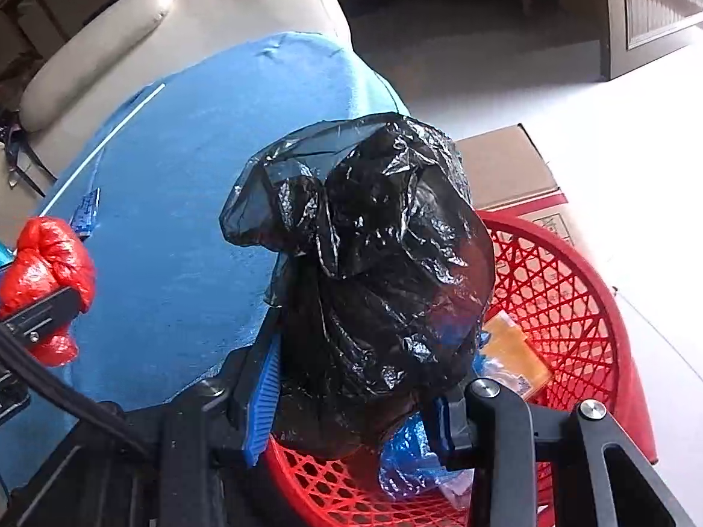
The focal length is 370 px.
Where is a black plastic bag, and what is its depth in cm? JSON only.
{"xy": [381, 285], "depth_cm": 9.0}
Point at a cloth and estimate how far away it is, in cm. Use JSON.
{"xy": [177, 301], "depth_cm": 24.7}
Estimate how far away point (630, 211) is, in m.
0.715
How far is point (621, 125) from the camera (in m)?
0.883
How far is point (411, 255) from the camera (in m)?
0.089
